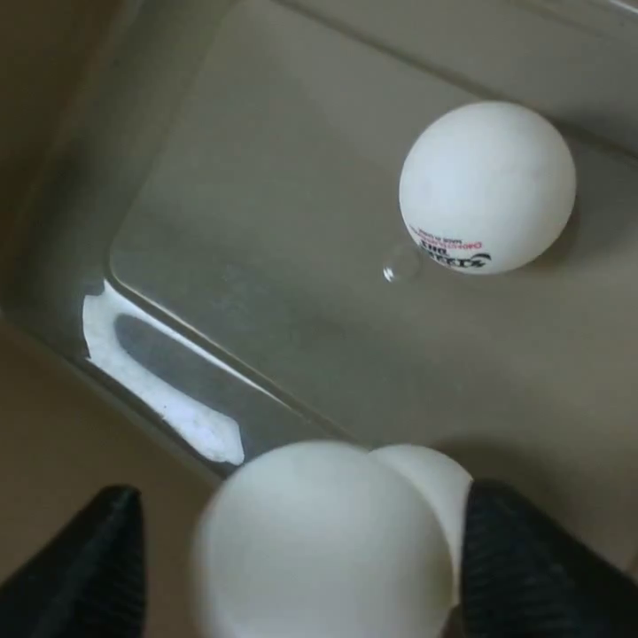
the ball seen at [489, 178] measured width (centimeters)	3.7
the ball seen at [489, 178] distance from viewpoint (centimeters)	16.7
